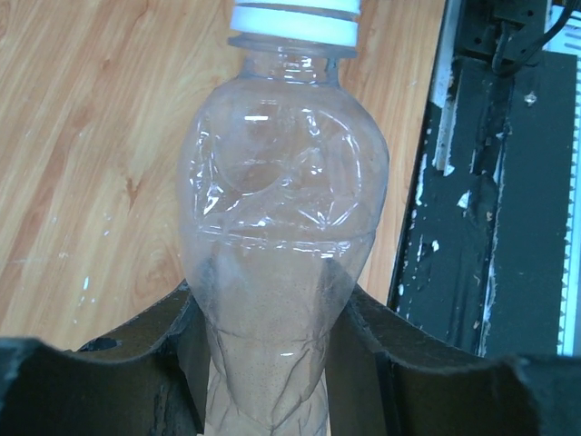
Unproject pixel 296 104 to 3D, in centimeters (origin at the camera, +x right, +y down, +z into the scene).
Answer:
(0.1, -2.6, 9.1)

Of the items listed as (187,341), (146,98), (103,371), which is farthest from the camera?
(146,98)

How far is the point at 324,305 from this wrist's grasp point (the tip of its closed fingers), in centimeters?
5.6

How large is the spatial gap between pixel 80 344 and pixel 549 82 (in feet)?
1.371

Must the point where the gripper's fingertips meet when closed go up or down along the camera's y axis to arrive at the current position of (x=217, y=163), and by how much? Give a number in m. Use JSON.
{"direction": "up", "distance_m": 0.032}

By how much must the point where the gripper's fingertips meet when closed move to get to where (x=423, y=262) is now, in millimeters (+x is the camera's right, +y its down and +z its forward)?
(105, 14, 144)

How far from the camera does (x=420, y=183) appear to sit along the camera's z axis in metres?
0.308

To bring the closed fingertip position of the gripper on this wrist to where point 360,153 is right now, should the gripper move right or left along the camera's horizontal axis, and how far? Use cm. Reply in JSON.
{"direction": "right", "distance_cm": 2.5}

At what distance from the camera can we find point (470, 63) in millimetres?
339

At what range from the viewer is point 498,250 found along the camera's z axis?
0.972ft

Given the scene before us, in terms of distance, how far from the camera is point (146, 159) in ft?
0.972

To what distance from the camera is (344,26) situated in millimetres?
87

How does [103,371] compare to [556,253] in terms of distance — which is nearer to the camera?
[103,371]

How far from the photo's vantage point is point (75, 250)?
276 millimetres

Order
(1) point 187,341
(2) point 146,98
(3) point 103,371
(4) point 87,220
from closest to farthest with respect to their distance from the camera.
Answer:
(3) point 103,371 → (1) point 187,341 → (4) point 87,220 → (2) point 146,98

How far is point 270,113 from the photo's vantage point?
92 mm

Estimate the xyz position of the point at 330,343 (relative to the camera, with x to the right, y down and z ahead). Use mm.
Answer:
(11, 35, 111)

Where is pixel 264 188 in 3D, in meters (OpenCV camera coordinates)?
(-0.006, -0.007, 0.092)

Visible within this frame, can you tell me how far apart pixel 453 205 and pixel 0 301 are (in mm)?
337

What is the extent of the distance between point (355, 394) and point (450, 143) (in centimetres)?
28.0

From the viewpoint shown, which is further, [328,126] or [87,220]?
[87,220]

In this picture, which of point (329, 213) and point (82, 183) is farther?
point (82, 183)

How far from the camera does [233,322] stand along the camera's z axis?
94mm

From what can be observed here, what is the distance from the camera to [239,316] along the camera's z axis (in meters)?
0.093

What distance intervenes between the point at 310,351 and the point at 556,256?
0.278 metres

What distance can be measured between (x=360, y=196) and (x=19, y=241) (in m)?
0.279

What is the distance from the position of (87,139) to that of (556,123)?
14.72 inches
